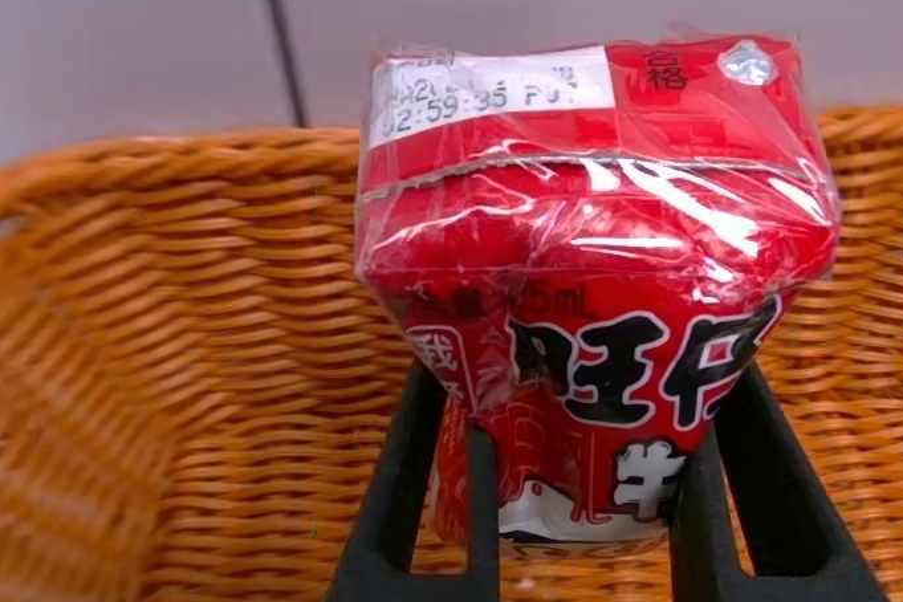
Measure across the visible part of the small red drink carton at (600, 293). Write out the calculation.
Actual span ≈ 5.8 cm
Opposite edges: (588, 47), (613, 542)
Span in pixels = √((613 − 588)² + (542 − 47)²) = 496 px
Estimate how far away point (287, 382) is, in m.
0.261
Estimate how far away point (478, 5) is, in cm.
19.6
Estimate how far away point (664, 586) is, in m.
0.229
